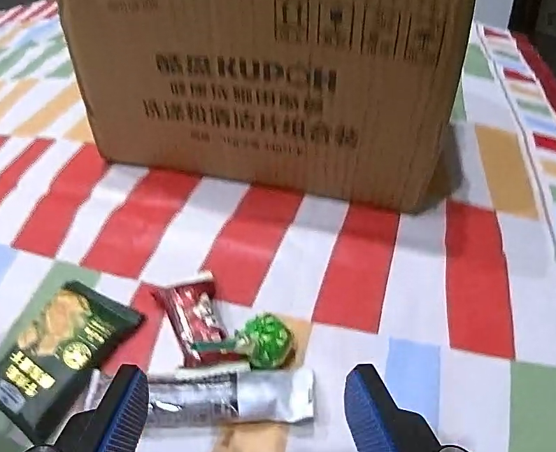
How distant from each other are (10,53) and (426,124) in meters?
0.571

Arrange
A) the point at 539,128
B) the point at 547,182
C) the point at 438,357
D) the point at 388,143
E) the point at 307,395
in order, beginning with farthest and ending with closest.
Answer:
the point at 539,128
the point at 547,182
the point at 388,143
the point at 438,357
the point at 307,395

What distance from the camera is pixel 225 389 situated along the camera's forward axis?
0.175 meters

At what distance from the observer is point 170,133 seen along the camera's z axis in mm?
267

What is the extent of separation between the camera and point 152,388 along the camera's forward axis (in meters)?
0.174

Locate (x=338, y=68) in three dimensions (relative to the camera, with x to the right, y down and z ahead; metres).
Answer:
(0.031, -0.078, 0.205)

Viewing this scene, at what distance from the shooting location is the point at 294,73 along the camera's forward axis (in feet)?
0.701

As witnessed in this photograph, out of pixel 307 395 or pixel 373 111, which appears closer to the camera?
pixel 307 395

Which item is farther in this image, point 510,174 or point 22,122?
point 22,122

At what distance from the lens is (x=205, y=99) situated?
239 millimetres

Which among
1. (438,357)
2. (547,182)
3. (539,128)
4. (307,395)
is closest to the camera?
(307,395)

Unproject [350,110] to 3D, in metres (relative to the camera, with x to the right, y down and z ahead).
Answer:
(0.038, -0.061, 0.221)

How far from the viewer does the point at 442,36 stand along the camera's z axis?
6.93 inches

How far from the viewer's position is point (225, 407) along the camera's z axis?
0.170 metres

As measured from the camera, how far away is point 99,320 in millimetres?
204

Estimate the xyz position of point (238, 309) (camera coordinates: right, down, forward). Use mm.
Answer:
(-20, 43, 221)

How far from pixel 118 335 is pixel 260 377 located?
0.077 metres

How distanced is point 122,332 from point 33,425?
0.217 ft

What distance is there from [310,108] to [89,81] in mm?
141

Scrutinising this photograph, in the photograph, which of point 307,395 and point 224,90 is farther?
point 224,90

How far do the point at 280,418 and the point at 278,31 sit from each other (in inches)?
7.05

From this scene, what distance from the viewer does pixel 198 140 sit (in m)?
0.265

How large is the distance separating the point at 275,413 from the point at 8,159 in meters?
0.305
